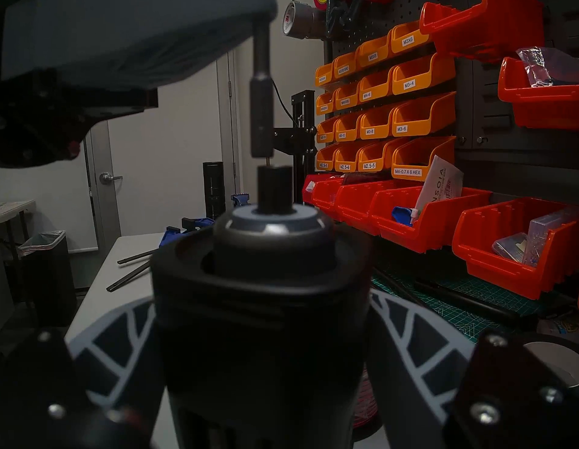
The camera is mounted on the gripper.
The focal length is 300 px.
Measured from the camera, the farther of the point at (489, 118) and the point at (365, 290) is the point at (489, 118).
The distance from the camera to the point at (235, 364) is 2.7 inches.
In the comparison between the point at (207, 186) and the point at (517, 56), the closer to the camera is the point at (517, 56).
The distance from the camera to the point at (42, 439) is 1.5 inches.
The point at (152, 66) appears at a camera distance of 3.2 inches.
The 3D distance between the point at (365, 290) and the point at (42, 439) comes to 2.9 inches.
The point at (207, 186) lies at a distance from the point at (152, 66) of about 29.2 inches.
